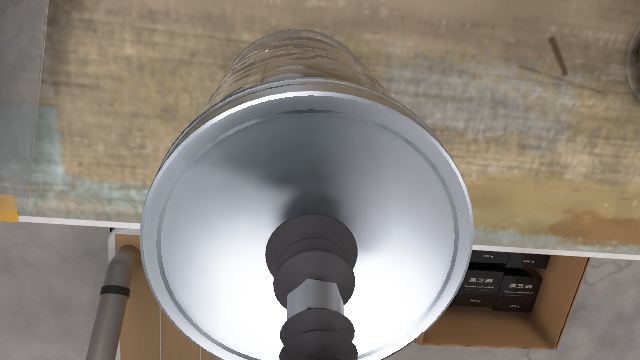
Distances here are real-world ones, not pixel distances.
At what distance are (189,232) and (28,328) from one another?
1390 mm

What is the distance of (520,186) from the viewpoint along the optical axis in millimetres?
338

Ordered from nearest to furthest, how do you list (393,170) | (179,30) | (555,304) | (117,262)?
(393,170) < (179,30) < (117,262) < (555,304)

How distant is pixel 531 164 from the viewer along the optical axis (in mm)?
332

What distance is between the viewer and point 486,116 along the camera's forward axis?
31.6 centimetres

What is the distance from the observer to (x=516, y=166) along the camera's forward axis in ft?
1.088

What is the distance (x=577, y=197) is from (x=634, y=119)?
67 millimetres

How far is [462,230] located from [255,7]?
21.0cm

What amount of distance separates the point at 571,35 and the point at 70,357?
4.669ft

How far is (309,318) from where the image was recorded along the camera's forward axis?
9.3 centimetres

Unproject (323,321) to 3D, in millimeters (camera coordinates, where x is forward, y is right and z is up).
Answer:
(93, 1, -29)

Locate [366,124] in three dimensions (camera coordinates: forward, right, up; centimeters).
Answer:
(11.0, 1.1, 1.3)

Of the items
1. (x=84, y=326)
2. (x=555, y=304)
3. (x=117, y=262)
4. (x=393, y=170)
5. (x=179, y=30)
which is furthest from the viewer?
(x=84, y=326)

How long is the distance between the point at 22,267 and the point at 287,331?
4.312 feet

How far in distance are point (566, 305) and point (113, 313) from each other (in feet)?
3.140

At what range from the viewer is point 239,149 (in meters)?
0.110

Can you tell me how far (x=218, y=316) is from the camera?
0.425 ft

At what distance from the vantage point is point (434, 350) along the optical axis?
137.1 centimetres

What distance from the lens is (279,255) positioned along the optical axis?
11.4 cm

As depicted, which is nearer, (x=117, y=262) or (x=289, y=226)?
(x=289, y=226)

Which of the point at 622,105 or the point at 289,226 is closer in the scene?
the point at 289,226

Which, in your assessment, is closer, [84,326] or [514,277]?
[514,277]

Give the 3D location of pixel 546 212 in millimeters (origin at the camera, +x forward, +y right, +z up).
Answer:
(348, 173, -25)
